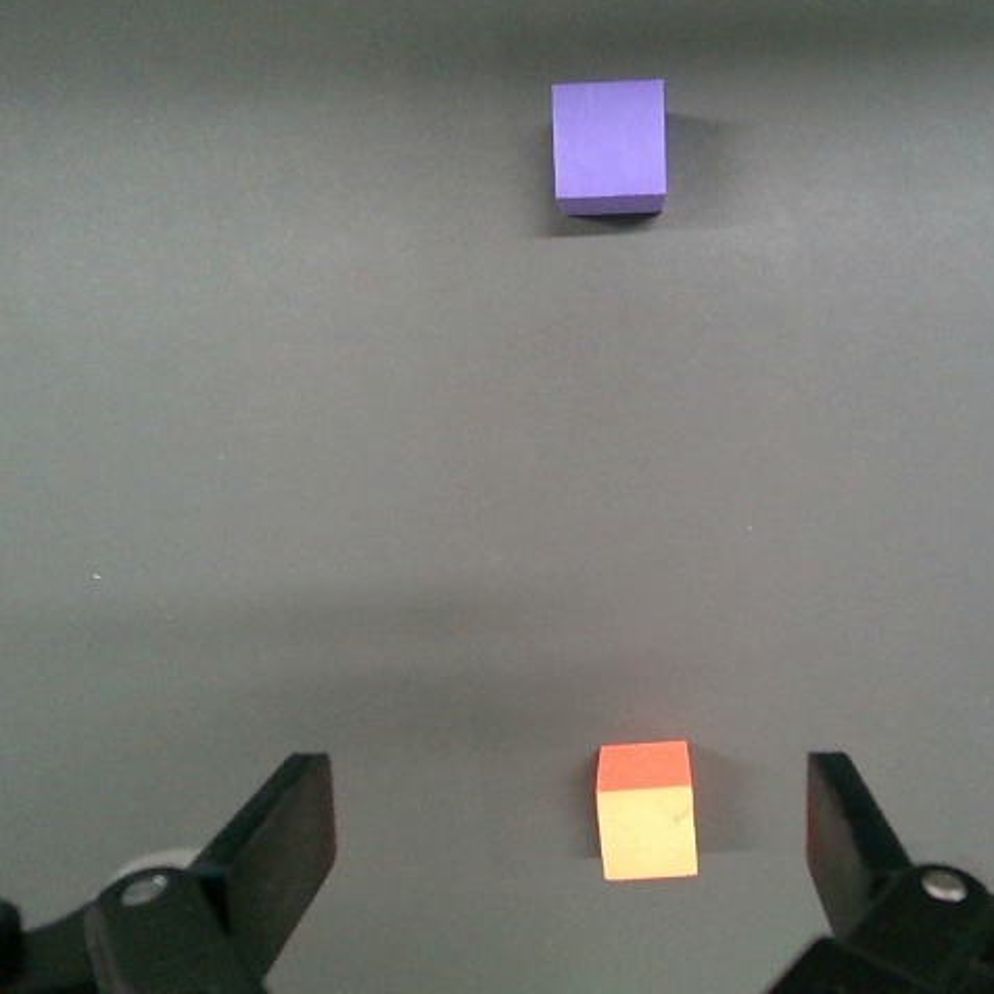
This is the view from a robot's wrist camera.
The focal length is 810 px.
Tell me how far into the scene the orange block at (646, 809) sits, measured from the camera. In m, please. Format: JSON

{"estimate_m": 0.508}

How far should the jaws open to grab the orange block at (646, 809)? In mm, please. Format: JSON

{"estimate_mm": 62}

